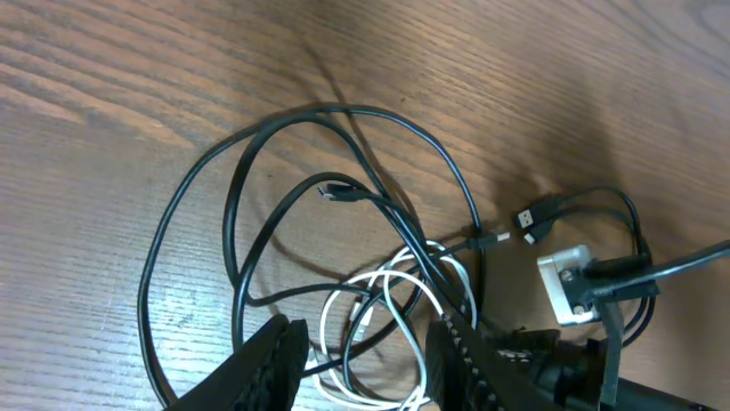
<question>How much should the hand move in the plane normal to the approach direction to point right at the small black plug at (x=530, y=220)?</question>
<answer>13.6 centimeters right / 7.4 centimeters down</answer>
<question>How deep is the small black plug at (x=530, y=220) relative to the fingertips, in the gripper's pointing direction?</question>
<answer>~20.0 centimeters</answer>
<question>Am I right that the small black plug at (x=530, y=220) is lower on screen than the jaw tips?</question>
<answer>no</answer>
